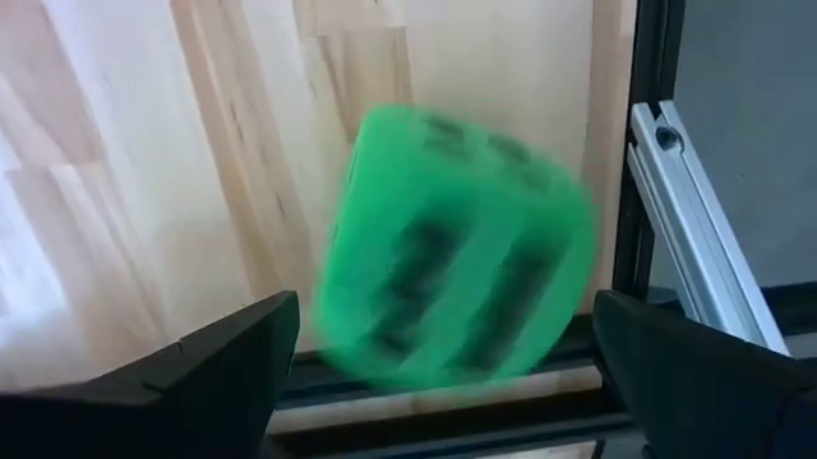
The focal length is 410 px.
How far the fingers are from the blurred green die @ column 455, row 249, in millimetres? approximately 17 mm
